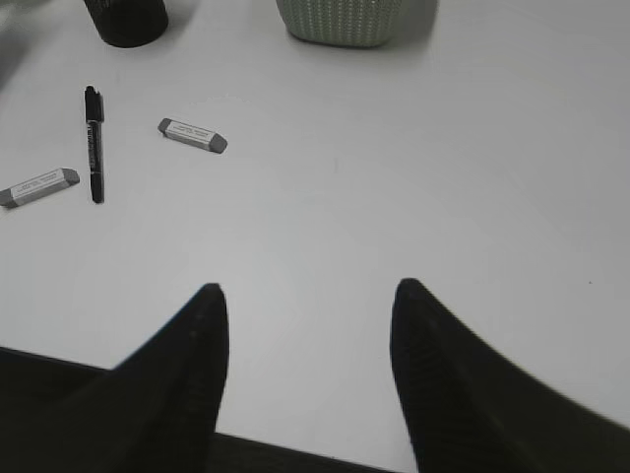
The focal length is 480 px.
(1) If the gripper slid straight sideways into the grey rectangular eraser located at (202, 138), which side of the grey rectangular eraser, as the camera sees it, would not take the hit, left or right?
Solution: left
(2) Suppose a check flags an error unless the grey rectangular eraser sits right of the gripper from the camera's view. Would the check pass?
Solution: no
